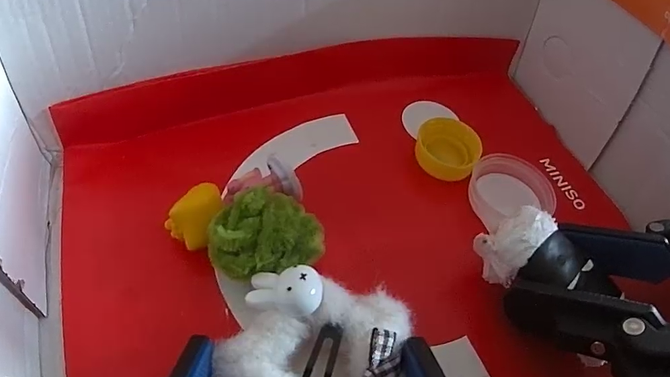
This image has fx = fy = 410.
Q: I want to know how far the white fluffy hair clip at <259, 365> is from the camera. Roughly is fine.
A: Roughly 4 inches.
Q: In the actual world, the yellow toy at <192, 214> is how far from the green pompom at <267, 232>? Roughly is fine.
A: Roughly 1 inch.
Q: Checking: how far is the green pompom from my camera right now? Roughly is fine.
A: Roughly 5 inches.
